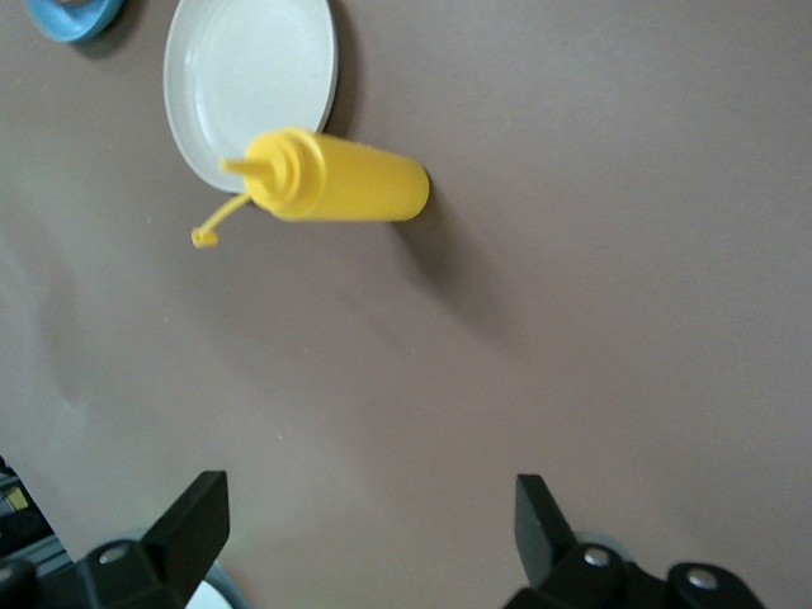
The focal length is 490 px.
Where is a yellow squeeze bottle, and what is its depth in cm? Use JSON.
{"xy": [336, 176], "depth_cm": 25.8}
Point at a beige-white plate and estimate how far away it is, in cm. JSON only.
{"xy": [248, 75], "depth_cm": 43.0}
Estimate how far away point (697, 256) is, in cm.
29.2
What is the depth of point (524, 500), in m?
0.136
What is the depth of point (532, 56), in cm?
32.2
